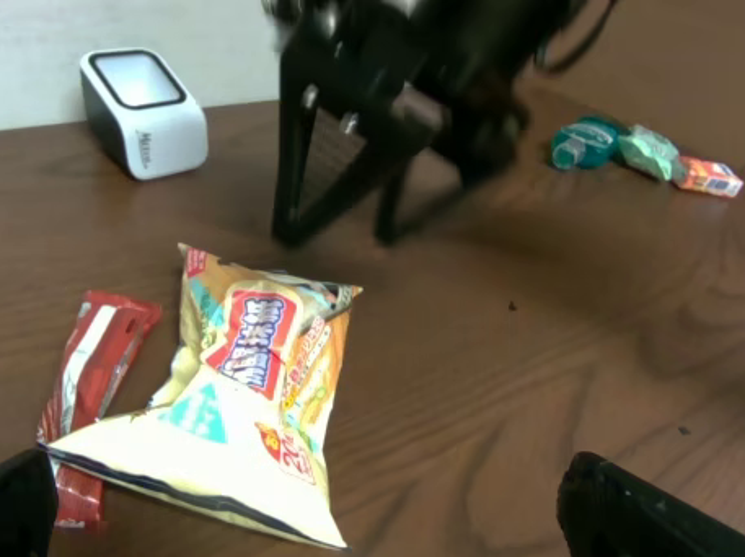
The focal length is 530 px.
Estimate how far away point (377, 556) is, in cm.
26.8
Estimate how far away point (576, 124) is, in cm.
73.2
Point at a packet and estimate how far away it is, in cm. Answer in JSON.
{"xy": [219, 450], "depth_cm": 23.1}
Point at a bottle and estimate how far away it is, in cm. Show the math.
Position in the image: (584, 145)
Endpoints: (552, 144), (617, 140)
Size in pixels = sqrt((617 - 552)^2 + (144 - 140)^2) = 65 px
Actual size: about 8.5 cm
Depth = focal length * actual size / size in pixels = 530 * 8.5 / 65 = 69.3 cm
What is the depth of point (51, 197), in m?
0.47
